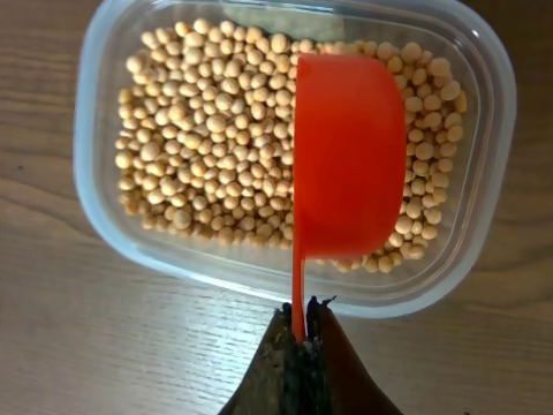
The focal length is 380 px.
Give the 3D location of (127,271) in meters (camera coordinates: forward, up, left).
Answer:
(0.242, -0.041, 0.095)

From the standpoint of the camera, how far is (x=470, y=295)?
0.200 m

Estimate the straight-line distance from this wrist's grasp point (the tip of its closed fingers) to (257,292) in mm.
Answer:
58

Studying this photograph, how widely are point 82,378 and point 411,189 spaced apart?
25.4cm

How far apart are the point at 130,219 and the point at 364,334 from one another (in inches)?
5.64

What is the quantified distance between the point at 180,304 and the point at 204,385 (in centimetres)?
5.6

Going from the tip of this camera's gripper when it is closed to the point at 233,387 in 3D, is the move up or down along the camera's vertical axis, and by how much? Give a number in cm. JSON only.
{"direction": "down", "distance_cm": 8.1}

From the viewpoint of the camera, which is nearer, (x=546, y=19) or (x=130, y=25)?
(x=130, y=25)

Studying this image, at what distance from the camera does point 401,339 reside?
0.211 meters

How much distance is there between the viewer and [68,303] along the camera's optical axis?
256 mm

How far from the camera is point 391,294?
141 mm

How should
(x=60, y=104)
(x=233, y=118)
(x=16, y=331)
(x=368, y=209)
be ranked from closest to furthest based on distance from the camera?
(x=368, y=209)
(x=233, y=118)
(x=60, y=104)
(x=16, y=331)

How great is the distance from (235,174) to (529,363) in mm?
189

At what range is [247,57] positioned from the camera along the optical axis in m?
0.156

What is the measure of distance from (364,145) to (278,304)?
151mm

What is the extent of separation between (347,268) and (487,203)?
0.193 feet

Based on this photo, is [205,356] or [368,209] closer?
[368,209]

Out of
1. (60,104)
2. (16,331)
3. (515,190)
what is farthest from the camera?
(16,331)

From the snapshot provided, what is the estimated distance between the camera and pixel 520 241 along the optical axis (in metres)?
0.191

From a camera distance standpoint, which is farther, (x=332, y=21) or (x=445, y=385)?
(x=445, y=385)

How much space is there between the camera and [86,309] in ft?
0.832

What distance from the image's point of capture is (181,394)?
0.818 ft

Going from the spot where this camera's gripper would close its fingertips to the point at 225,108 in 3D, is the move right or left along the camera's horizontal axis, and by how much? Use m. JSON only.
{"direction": "left", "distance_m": 0.025}

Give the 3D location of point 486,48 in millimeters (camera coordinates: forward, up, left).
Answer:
(119, 52, -69)

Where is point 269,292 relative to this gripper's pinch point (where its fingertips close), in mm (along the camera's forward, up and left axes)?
(56, 0, 7)

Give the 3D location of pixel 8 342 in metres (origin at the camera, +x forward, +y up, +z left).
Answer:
(0.272, -0.096, 0.190)

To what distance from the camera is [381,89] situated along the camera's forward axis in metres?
0.099
